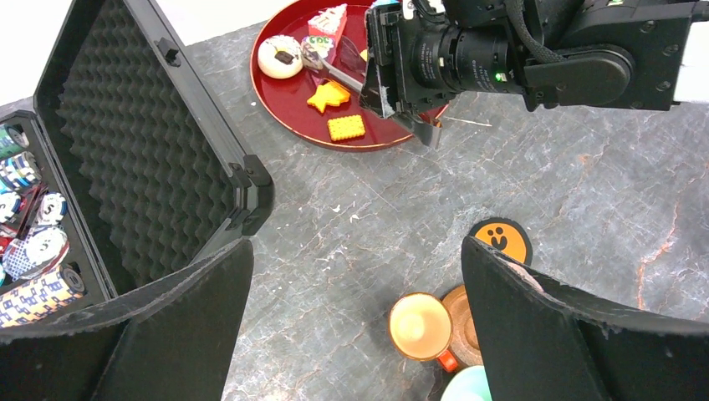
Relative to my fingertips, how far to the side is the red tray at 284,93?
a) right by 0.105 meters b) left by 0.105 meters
b)
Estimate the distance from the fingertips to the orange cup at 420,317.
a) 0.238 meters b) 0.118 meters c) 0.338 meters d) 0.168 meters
a)
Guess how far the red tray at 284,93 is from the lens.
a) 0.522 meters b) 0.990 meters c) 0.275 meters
a)
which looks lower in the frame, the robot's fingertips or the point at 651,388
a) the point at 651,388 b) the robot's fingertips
a)
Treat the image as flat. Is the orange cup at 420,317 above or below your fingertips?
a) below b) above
a)
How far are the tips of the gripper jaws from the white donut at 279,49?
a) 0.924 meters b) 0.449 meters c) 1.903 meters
b)
